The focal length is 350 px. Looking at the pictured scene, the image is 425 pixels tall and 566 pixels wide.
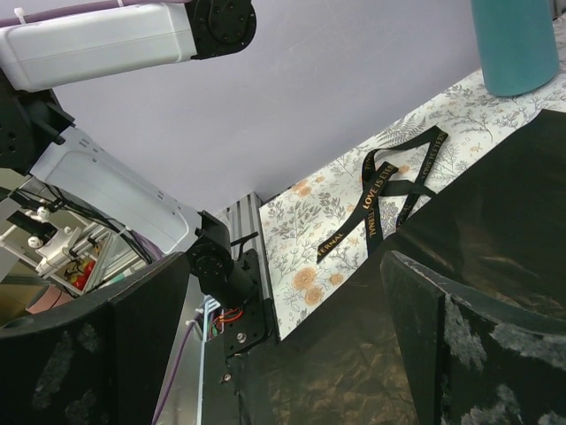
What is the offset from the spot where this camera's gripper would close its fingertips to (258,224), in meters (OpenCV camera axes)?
(-0.054, -0.003, 0.545)

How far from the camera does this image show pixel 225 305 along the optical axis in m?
0.525

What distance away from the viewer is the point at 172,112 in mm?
688

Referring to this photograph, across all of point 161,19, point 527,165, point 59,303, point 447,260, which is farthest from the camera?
point 59,303

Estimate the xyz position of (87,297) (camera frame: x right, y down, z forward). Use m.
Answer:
(-0.054, 0.022, 0.094)

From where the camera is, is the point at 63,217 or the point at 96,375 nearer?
the point at 96,375

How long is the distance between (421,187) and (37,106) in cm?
48.1

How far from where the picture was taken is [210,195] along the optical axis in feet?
2.626

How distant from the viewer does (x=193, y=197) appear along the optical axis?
0.797 metres

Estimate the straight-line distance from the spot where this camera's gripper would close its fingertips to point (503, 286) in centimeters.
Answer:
29.8

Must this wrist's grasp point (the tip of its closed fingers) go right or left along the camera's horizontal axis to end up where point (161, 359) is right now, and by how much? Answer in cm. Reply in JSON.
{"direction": "left", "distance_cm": 4.1}

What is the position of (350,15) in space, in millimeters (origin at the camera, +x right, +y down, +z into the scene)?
(119, -371, 635)

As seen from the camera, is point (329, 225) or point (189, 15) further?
point (329, 225)

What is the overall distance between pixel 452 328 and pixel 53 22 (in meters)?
0.399

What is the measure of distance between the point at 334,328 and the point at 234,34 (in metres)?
0.341

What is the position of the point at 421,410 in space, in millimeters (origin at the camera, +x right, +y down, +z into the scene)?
(43, 62, 109)

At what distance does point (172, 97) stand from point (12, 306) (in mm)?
2427

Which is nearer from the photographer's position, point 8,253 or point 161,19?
point 161,19

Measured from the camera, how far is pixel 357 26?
646 millimetres

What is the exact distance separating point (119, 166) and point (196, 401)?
0.321 m

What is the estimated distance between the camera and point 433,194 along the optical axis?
18.97 inches

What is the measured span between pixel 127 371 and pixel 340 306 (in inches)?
14.24

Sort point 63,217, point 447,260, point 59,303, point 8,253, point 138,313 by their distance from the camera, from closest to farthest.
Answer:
point 138,313 → point 447,260 → point 59,303 → point 63,217 → point 8,253

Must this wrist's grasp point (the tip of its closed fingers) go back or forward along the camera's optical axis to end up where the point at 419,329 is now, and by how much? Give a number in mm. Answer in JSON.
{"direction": "back", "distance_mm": 40}

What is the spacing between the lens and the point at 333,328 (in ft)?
1.366

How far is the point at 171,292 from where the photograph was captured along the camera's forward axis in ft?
0.420

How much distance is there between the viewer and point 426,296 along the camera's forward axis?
0.103m
